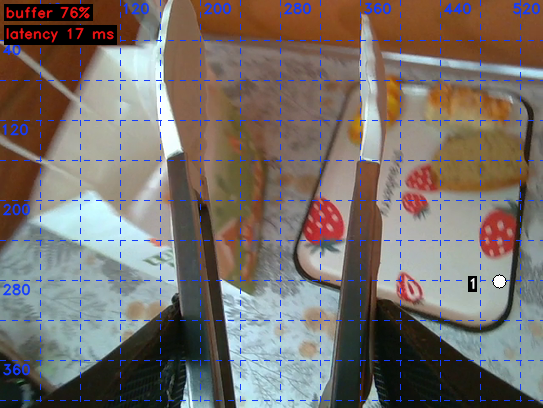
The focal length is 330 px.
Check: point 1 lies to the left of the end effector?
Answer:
No
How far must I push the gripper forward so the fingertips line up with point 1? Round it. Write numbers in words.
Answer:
Twenty-four centimetres
